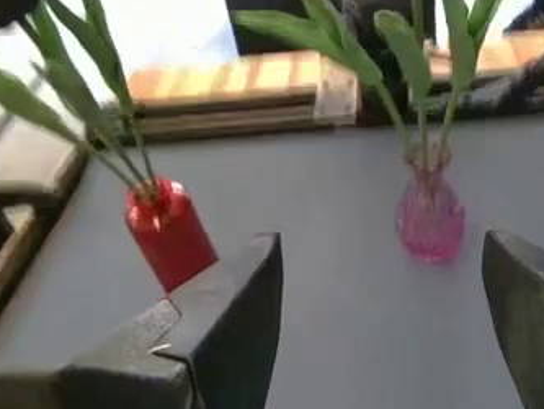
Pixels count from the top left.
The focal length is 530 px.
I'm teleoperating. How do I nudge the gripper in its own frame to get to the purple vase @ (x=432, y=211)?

68 mm right; 126 mm down; 294 mm forward.

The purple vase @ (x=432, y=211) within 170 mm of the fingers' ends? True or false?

False.

